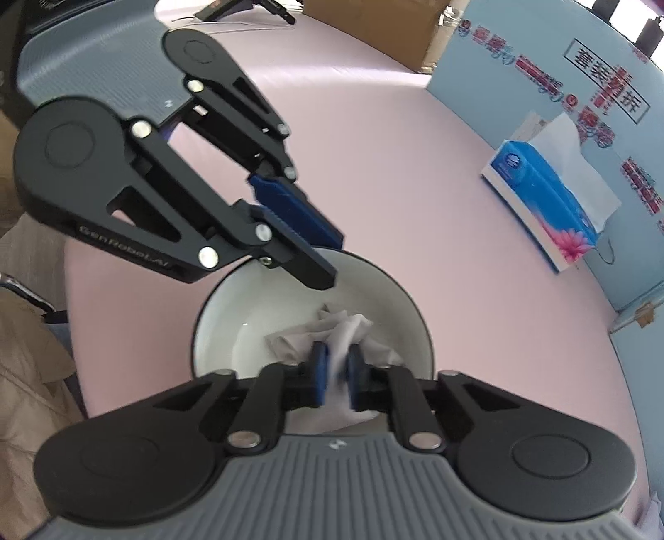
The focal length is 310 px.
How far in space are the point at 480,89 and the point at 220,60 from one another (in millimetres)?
392

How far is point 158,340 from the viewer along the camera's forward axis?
15.9 cm

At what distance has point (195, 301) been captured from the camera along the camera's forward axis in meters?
0.178

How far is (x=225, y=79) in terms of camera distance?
0.384 ft

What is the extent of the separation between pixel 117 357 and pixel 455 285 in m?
0.243

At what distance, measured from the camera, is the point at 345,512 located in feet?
0.119

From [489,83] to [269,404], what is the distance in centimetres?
46.7

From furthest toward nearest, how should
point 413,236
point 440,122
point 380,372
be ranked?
1. point 440,122
2. point 413,236
3. point 380,372

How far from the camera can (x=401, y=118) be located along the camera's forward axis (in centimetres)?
34.6

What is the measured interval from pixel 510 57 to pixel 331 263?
1.310 feet

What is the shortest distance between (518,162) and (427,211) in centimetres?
12.8

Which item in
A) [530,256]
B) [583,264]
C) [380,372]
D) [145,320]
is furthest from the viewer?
[583,264]

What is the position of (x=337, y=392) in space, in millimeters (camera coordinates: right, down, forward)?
(1, 44, 111)

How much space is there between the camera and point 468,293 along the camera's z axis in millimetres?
231

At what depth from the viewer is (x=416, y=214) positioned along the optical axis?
260 mm

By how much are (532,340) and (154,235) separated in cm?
27.6

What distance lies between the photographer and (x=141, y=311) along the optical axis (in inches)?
6.45

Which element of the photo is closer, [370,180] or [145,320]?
[145,320]

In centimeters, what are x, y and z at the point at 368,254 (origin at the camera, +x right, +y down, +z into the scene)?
(2.4, -1.6, 22.5)

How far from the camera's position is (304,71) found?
0.361 m

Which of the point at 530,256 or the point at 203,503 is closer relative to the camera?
the point at 203,503

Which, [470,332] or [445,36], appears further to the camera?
[445,36]

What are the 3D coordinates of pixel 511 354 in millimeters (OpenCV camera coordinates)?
(141, 62, 212)
